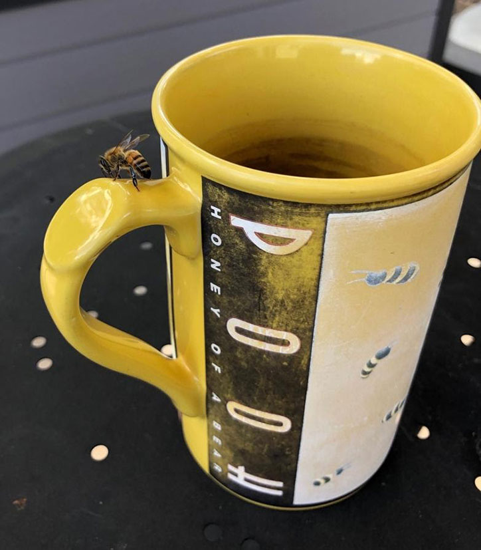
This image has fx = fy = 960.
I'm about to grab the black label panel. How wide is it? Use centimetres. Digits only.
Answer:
3.0
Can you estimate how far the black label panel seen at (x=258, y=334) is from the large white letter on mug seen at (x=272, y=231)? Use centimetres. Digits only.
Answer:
3.7
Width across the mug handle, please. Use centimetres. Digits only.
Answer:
4.5
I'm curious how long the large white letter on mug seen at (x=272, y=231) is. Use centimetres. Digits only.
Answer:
2.1
